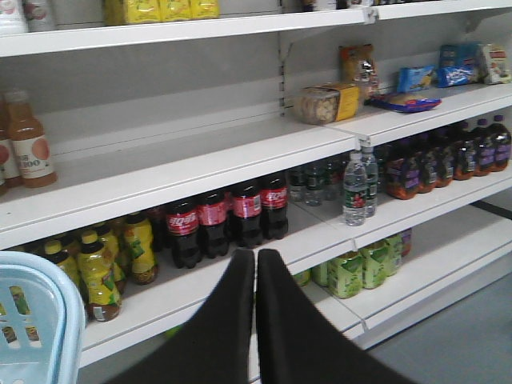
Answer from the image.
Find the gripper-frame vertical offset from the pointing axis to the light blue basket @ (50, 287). Down: 8.2 centimeters.
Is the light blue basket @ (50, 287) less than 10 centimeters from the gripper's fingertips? No.
